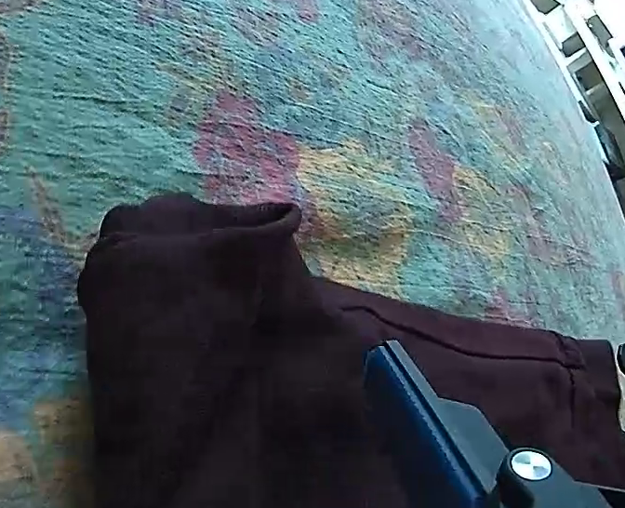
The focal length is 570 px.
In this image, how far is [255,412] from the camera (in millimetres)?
145

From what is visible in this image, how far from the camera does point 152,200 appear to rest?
14.9 cm

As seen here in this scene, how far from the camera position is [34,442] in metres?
0.108

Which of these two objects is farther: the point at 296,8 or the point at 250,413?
the point at 296,8

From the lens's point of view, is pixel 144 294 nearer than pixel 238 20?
Yes

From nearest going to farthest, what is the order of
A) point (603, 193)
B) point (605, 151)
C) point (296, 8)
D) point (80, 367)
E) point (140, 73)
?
point (80, 367), point (140, 73), point (296, 8), point (603, 193), point (605, 151)

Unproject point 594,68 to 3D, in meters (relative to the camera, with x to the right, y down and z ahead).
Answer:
(1.039, -0.605, 1.769)

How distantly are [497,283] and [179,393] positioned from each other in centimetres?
23.3

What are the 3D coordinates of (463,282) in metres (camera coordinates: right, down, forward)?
(0.077, 0.015, 0.279)

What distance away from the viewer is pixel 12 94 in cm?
13.3

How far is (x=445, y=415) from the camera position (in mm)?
100

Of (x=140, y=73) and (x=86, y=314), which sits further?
(x=140, y=73)

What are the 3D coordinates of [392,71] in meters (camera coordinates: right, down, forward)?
(0.053, -0.111, 0.339)

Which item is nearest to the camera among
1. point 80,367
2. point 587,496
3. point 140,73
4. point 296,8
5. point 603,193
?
point 587,496

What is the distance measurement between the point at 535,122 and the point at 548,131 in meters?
0.040

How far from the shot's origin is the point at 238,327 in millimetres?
147

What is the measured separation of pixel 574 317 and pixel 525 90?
0.296 metres

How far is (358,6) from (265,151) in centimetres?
19.1

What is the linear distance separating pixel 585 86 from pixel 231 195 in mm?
2042

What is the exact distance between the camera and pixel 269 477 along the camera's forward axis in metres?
0.141

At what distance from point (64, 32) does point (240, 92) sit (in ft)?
0.253

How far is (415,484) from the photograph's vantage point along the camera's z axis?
0.099 meters

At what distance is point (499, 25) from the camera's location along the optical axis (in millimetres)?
674
